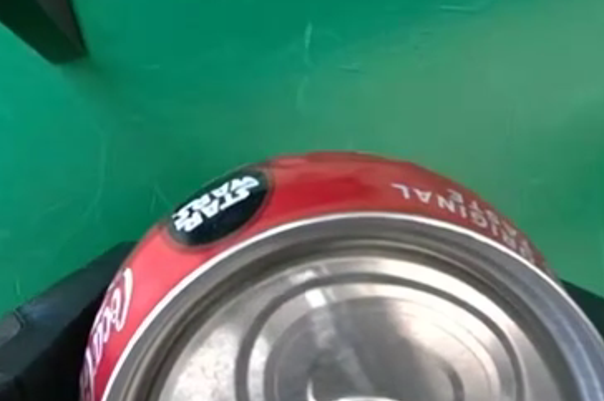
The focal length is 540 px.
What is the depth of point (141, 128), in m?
0.174
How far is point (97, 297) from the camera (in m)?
0.080
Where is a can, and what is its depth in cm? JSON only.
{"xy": [342, 325], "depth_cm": 6.1}
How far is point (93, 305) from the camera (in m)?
0.078
